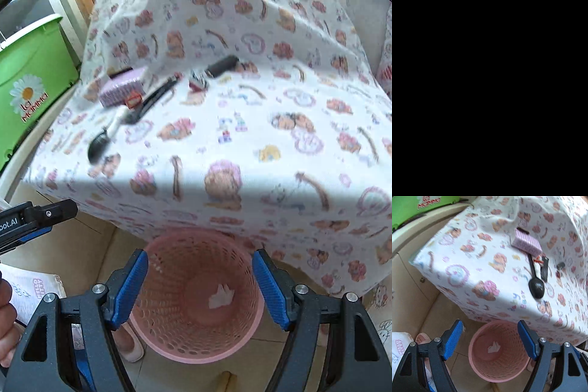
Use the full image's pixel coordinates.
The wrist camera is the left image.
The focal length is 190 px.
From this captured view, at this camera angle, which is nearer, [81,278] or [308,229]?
[308,229]

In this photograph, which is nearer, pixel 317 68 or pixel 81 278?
pixel 317 68

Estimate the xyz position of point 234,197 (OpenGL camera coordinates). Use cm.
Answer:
(2.5, -0.1, -11.6)

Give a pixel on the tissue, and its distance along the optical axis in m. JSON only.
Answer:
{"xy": [221, 296], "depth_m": 0.436}

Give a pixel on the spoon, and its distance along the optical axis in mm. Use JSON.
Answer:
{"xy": [99, 148], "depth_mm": 164}

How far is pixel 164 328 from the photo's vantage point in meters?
0.305

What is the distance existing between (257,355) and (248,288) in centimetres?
23.9

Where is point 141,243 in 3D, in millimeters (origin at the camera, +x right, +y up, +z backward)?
(-181, -156, -582)

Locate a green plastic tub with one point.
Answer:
(11, 99)

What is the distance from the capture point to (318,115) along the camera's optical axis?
129 mm

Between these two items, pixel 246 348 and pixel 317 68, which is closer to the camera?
pixel 317 68

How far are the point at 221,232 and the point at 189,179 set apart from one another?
21.1cm

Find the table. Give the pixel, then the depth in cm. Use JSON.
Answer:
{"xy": [261, 157], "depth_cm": 11.7}

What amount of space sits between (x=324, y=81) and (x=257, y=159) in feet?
0.551

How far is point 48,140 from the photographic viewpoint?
9.07 inches

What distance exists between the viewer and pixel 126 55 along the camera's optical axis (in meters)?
0.230

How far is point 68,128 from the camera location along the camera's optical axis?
24.3 centimetres

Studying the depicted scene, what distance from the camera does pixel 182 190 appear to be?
0.125 metres

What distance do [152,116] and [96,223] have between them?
486 mm

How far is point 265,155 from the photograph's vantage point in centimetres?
11.7

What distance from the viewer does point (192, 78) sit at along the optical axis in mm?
184
